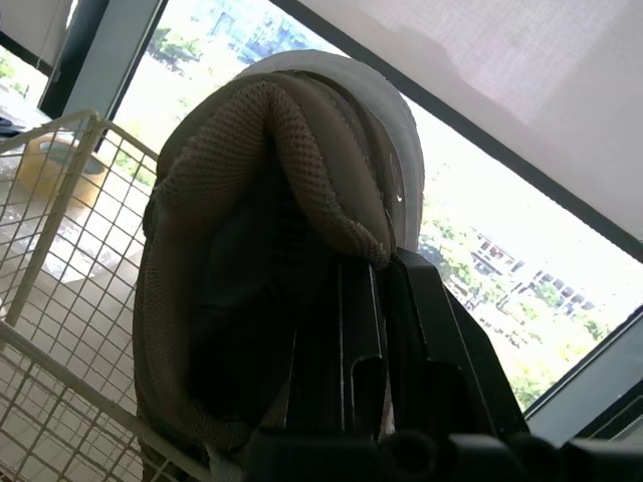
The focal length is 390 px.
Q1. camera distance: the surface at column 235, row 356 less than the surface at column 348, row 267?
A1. no

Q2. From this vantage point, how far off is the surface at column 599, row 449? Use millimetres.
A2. 50

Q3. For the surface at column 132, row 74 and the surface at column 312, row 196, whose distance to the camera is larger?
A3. surface at column 132, row 74

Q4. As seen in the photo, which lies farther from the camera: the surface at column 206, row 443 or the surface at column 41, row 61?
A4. surface at column 41, row 61

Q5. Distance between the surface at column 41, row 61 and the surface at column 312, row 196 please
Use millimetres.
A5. 1107

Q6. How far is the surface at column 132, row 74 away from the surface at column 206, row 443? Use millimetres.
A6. 1099

